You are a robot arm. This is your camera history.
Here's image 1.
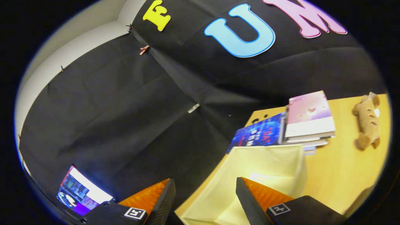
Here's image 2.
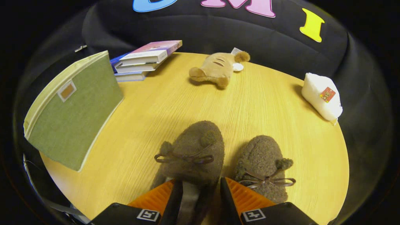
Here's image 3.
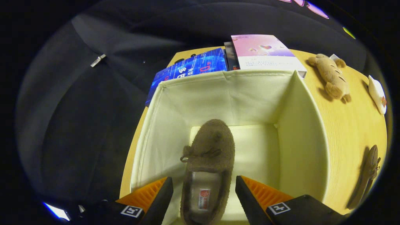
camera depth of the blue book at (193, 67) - 36.0 centimetres.
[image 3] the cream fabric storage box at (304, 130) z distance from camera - 12.1 centimetres.
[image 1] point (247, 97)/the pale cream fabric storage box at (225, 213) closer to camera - The pale cream fabric storage box at (225, 213).
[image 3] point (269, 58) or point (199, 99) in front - Point (199, 99).
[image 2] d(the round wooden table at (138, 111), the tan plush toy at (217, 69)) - 24.4 centimetres.
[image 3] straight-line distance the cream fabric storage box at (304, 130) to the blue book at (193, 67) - 33.0 centimetres.
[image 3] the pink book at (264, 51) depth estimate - 26.3 centimetres.
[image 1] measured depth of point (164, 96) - 96.6 centimetres.
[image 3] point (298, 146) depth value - 13.4 centimetres.
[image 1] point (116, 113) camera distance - 78.2 centimetres.
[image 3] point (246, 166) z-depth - 22.4 centimetres.
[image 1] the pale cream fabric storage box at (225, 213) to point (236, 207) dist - 4.6 centimetres.
